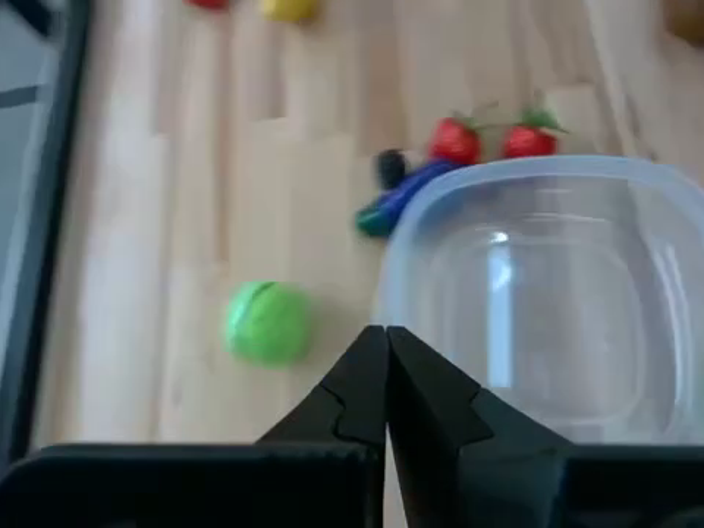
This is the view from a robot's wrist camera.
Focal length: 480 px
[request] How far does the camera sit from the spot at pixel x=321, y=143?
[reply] Roughly 35.0 centimeters.
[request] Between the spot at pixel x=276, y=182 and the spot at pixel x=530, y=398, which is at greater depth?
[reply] The spot at pixel x=276, y=182 is deeper.
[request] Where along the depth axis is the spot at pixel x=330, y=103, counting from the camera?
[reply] That's 36.1 centimeters.
